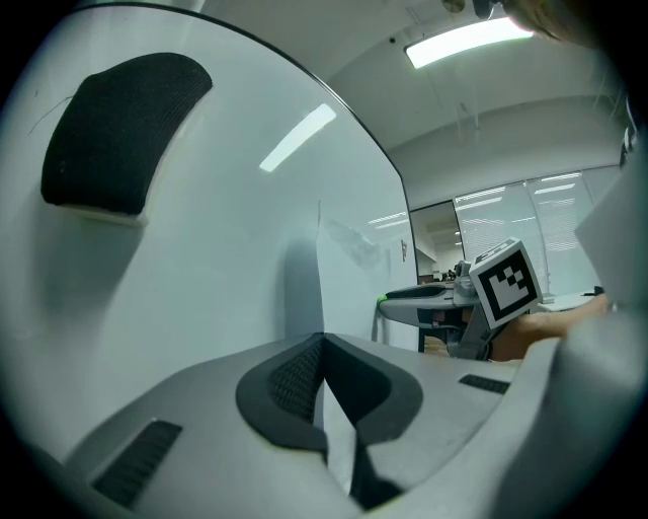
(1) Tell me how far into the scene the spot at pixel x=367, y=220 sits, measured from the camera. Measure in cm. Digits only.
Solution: 23.4
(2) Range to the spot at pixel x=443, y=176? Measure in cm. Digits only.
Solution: 182.8
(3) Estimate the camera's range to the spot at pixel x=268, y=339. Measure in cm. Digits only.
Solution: 9.8
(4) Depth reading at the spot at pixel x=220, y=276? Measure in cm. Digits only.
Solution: 8.2
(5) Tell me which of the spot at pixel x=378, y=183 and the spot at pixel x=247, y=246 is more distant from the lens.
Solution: spot at pixel x=378, y=183
